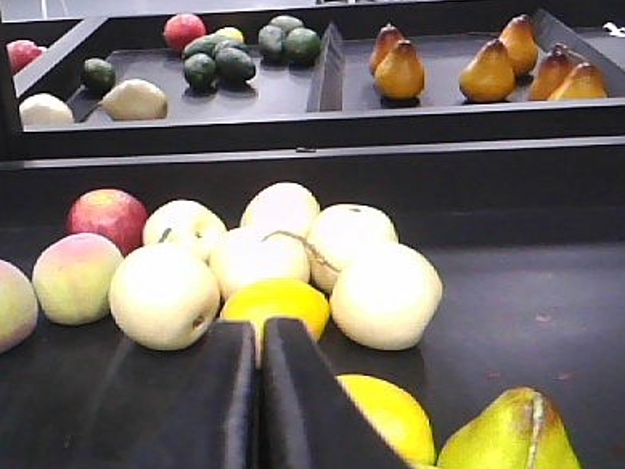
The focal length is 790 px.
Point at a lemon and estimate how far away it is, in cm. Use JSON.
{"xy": [275, 302], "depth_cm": 57.9}
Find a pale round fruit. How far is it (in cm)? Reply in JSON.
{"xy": [163, 294], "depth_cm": 59.5}
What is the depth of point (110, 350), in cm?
63.3
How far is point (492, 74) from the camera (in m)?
1.127
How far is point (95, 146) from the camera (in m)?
0.933
